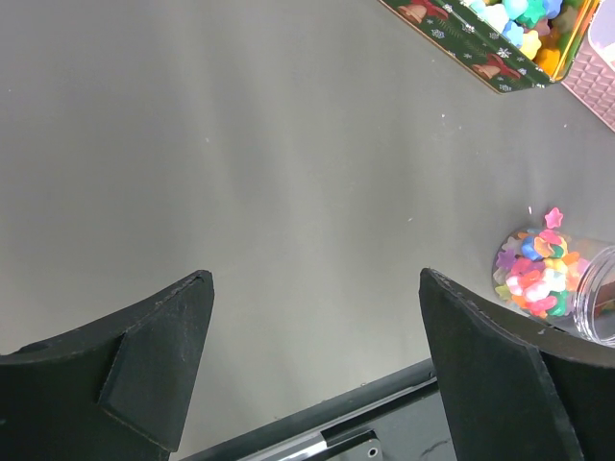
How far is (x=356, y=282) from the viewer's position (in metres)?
0.323

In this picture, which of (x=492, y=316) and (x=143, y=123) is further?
(x=143, y=123)

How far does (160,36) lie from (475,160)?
27.4 cm

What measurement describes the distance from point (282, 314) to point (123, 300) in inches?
4.65

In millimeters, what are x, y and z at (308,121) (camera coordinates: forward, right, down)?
(283, -3, -83)

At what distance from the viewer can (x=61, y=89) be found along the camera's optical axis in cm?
22.7

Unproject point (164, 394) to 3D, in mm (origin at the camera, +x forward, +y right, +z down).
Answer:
(104, -41, 46)

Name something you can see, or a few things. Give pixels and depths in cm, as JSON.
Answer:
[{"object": "pink star candy", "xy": [553, 217], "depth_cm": 38.7}]

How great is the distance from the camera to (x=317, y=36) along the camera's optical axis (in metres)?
0.273

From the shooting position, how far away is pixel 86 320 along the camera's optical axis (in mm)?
256

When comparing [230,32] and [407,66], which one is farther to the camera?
[407,66]

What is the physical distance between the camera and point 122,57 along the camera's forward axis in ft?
0.769

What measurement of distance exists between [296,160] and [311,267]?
0.283 ft

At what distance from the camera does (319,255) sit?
12.07 inches

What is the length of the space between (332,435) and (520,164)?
1.028 ft

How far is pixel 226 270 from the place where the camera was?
0.283m

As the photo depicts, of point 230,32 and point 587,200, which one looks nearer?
point 230,32

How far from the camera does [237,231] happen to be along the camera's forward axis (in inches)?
11.02
